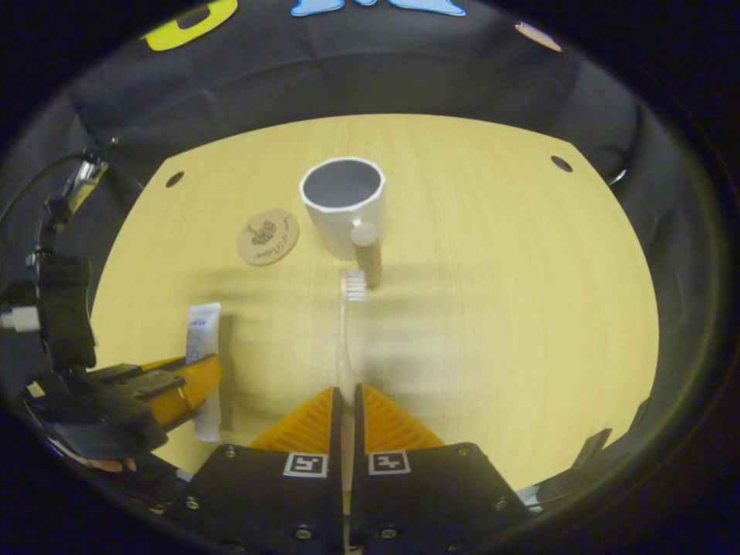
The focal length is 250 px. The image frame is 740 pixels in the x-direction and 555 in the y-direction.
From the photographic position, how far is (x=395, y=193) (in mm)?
344

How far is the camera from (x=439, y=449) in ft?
0.230

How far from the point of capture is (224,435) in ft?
0.650

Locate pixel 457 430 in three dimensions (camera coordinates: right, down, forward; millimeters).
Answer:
(95, 176, 197)

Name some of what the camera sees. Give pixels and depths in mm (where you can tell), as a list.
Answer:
- cup (344,202)
- toothbrush (345,363)
- bench (508,308): 254 mm
- tube (204,339): 200 mm

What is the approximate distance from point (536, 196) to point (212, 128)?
0.837m

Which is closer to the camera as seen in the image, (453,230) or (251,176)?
(453,230)

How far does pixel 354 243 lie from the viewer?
7.15 inches

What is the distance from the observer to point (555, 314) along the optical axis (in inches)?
9.67

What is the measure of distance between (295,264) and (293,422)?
223 millimetres

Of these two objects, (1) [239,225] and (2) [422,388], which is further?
(1) [239,225]

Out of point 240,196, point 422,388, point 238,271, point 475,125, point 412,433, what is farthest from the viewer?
point 475,125

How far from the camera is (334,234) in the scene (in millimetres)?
236

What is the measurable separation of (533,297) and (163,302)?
522 millimetres

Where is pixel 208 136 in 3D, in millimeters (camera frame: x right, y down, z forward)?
(-475, -498, 513)

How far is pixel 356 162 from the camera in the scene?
0.749 ft

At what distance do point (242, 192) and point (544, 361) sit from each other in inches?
20.78

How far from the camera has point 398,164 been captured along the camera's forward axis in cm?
37.5
